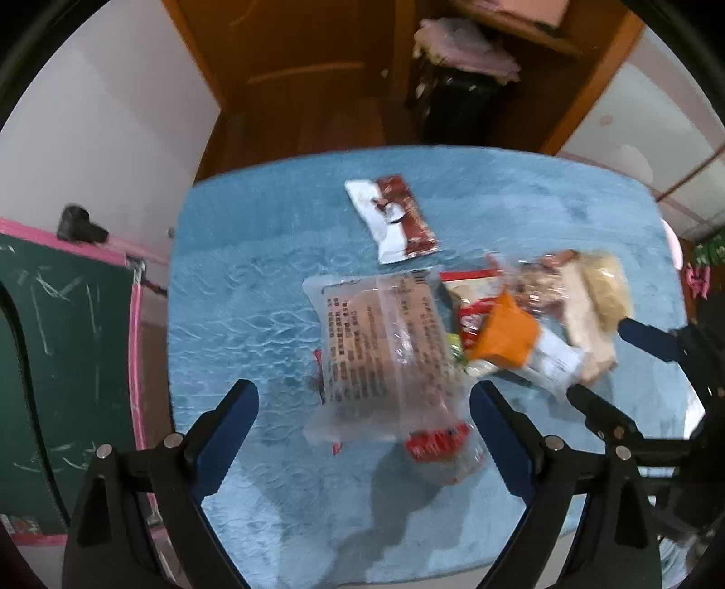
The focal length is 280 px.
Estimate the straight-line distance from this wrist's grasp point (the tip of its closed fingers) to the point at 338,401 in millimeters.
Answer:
25

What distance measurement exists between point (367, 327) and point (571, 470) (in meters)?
0.13

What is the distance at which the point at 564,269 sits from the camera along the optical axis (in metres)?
0.20

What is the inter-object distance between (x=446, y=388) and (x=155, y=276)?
2.983ft

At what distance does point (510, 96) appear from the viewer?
0.63m

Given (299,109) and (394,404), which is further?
(299,109)

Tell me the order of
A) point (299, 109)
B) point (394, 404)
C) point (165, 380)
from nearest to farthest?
1. point (394, 404)
2. point (165, 380)
3. point (299, 109)

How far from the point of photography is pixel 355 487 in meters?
0.19

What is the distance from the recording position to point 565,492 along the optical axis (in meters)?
0.04

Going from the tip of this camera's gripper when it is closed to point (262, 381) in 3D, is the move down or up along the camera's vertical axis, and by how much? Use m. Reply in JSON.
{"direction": "down", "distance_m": 0.024}

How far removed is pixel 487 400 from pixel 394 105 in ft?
4.50

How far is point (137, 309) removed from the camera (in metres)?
0.37

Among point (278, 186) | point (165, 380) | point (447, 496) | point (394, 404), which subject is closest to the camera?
point (394, 404)

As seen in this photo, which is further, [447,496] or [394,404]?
[447,496]

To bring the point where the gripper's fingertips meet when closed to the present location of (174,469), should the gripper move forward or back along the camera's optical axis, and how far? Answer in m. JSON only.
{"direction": "back", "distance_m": 0.074}

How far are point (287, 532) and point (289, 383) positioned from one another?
0.474 ft

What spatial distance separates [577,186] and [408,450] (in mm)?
331

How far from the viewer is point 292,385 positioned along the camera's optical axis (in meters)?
0.21

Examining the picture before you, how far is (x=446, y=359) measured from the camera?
0.487 feet

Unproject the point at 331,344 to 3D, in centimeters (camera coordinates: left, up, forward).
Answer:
(1.7, -2.1, 16.0)

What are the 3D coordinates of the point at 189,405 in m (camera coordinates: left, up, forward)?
(0.154, -0.088, 0.206)

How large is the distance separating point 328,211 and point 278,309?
93 millimetres

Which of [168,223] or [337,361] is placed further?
[168,223]

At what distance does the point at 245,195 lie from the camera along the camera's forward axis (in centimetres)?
23.7

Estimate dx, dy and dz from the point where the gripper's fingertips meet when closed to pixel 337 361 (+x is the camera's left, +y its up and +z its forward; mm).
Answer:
(12, 5, 24)

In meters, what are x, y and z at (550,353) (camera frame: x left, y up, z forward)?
(-0.138, -0.033, 0.167)

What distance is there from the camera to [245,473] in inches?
7.69
